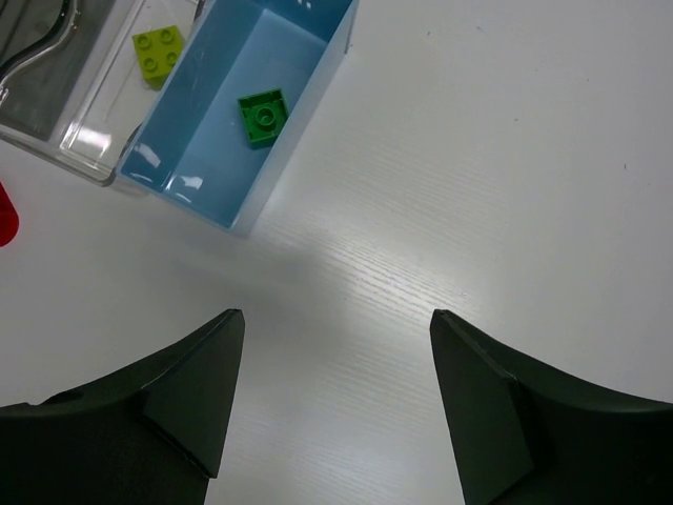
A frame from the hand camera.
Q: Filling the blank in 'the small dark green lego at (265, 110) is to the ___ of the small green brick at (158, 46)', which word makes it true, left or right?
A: right
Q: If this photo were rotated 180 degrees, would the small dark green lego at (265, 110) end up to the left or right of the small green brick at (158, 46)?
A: left
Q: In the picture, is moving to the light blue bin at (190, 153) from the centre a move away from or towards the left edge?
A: towards
